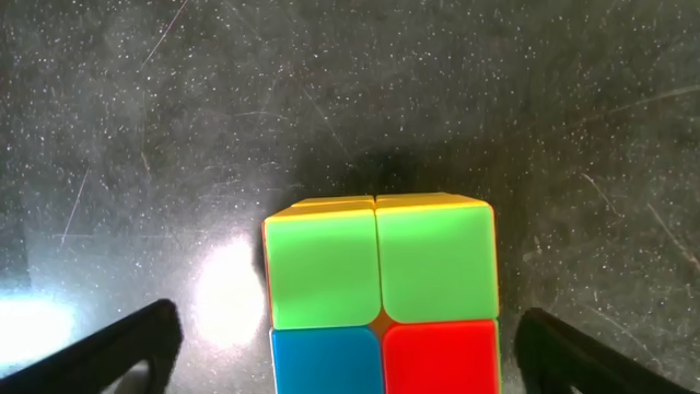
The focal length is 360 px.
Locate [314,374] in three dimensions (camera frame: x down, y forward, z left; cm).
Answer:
(3.9, 8.1, 0.8)

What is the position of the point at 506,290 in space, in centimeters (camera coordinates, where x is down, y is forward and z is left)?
(3.2, 12.7, -5.6)

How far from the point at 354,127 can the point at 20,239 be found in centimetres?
13.9

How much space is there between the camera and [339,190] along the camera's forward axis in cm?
12.9

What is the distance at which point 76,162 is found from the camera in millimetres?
137

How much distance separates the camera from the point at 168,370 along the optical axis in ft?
0.311

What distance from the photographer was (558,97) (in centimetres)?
12.1

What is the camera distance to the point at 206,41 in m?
0.129

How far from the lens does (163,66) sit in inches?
5.17

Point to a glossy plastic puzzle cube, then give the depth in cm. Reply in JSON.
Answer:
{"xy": [381, 290], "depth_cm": 7.9}

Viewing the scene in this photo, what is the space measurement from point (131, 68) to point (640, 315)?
0.203m

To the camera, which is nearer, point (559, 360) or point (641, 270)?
point (559, 360)

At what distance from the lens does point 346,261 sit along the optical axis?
0.078 m

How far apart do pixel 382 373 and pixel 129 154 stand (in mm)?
120

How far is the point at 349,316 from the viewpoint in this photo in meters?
0.079

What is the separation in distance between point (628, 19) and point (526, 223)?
74 mm

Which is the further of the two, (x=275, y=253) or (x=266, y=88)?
(x=266, y=88)
